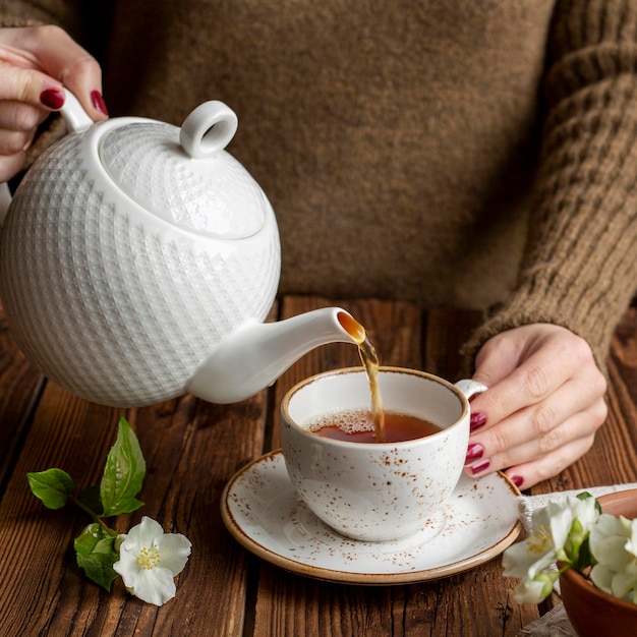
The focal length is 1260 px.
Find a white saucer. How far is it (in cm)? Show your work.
Position in the image: (367, 562)
Edge pixels: (223, 519), (516, 537)
Span in pixels = √((516 − 223)² + (537 − 519)²) = 294 px
Physical span ≈ 15.1 cm
Distance = focal length × physical span / span in pixels = 1260 × 15.1 / 294 = 64.7 cm
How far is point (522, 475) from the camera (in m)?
0.732
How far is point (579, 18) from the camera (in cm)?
99.6
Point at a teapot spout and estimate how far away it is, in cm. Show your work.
Position in the image: (268, 352)
Edge pixels: (186, 389), (351, 315)
Span in pixels = √((351 − 186)² + (389 − 315)²) = 181 px
Physical span ≈ 9.6 cm
Distance = focal length × physical span / span in pixels = 1260 × 9.6 / 181 = 66.8 cm
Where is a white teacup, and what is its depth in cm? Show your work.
Position in the image: (377, 467)
Edge pixels: (287, 469), (468, 432)
Span in pixels = √((468 − 287)² + (469 − 432)²) = 185 px
Physical span ≈ 9.3 cm
Distance = focal length × physical span / span in pixels = 1260 × 9.3 / 185 = 63.3 cm
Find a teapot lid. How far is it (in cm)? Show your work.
Position in the image: (186, 172)
Edge pixels: (109, 131), (264, 215)
Span in pixels = √((264 − 109)² + (215 − 131)²) = 176 px
Physical span ≈ 9.2 cm
Distance = focal length × physical span / span in pixels = 1260 × 9.2 / 176 = 65.9 cm
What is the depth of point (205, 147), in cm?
67.2
